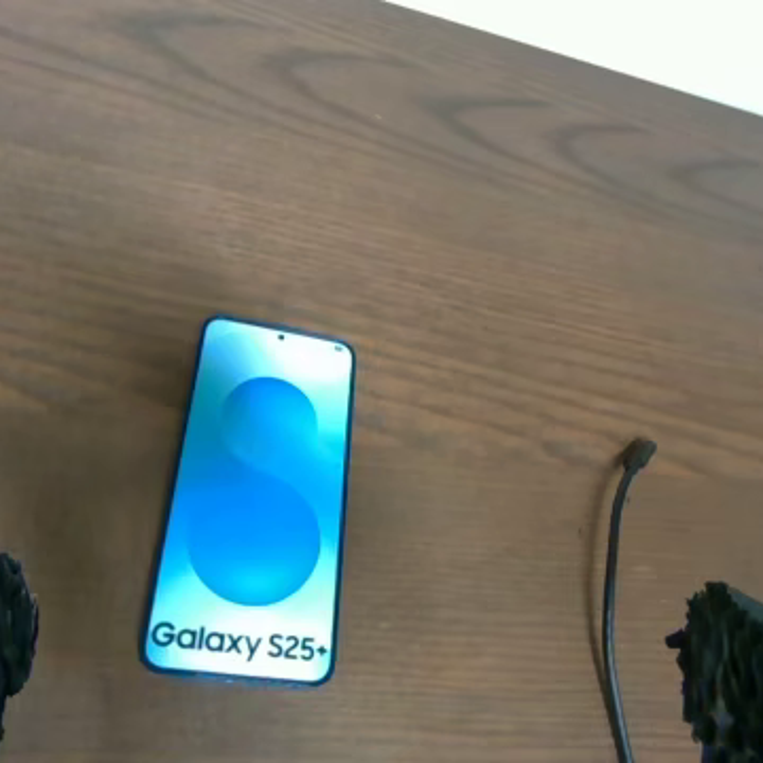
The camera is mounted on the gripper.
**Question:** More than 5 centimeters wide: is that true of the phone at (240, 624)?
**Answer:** Yep

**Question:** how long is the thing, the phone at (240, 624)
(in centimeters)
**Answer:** 15.5 centimeters end to end.

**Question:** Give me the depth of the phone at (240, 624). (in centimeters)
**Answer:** Maybe 26.7 centimeters.

